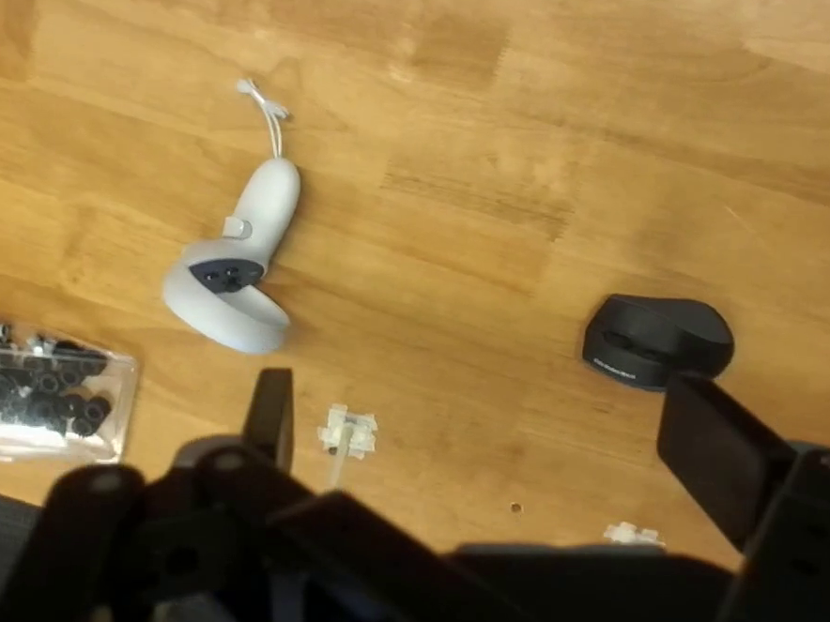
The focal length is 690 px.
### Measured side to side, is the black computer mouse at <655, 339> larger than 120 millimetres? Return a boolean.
false

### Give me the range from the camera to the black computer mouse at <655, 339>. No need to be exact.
around 48 centimetres

